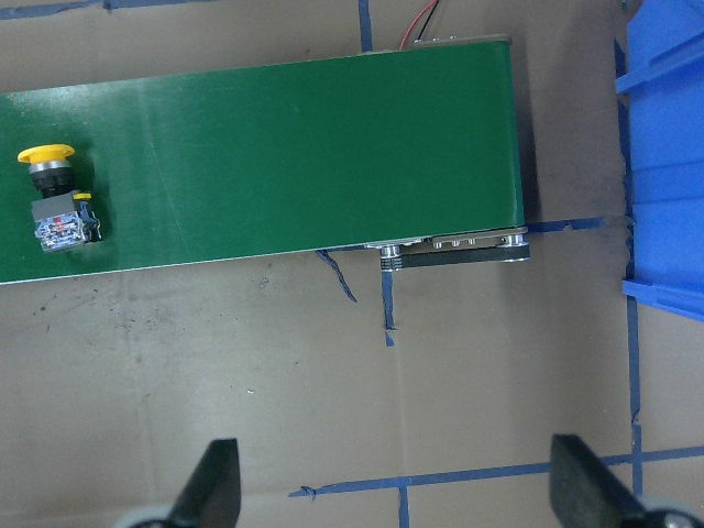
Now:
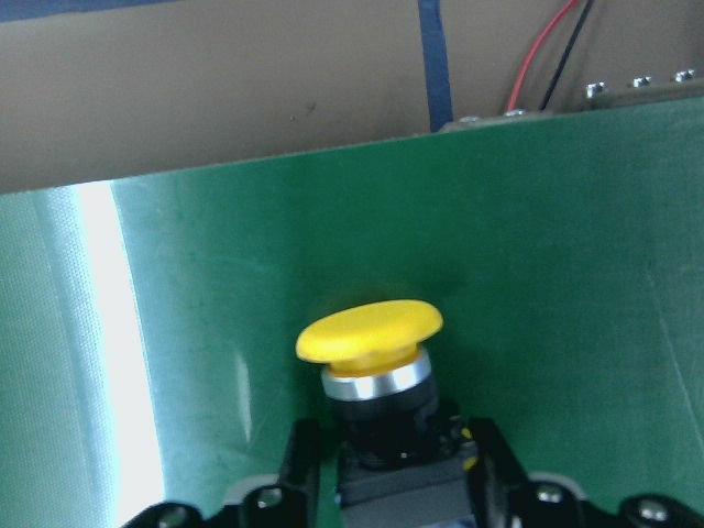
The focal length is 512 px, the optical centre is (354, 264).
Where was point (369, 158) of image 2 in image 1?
[328, 65]
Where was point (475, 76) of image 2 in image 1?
[385, 37]
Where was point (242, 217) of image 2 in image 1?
[280, 86]
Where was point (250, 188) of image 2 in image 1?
[283, 75]
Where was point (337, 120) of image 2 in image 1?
[319, 57]
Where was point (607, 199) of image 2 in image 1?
[419, 83]
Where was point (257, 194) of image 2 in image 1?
[286, 77]
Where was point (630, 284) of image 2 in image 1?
[428, 116]
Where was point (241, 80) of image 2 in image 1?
[274, 37]
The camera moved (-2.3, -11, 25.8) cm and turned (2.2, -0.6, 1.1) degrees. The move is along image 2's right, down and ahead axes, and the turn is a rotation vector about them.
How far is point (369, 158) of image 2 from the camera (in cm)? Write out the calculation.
In image 1: (328, 65)
Lens distortion: small
With the camera's turn undone = (328, 65) rotated by (-2.2, 0.6, -1.1) degrees = (330, 88)
Disparity in y = 88 - 158 = -70 px
Pixels from centre = 88 - 264 = -176 px
Depth = (focal length * move down - pixels from centre * move ahead) / disparity = (512 * (-11) - (-176) * 25.8) / (-70) = (-5632 - (-4540.8)) / (-70) = -1091.2 / (-70) = 15.6 cm
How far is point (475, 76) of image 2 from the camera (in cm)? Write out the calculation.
In image 1: (385, 37)
Lens distortion: small
With the camera's turn undone = (385, 37) rotated by (-2.2, 0.6, -1.1) degrees = (386, 59)
Disparity in x = 386 - 475 = -89 px
Pixels from centre = 386 - 354 = 32 px
Depth = (focal length * move right - pixels from centre * move ahead) / disparity = (512 * (-2.3) - 32 * 25.8) / (-89) = (-1177.6 - 825.6) / (-89) = -2003.2 / (-89) = 22.5 cm
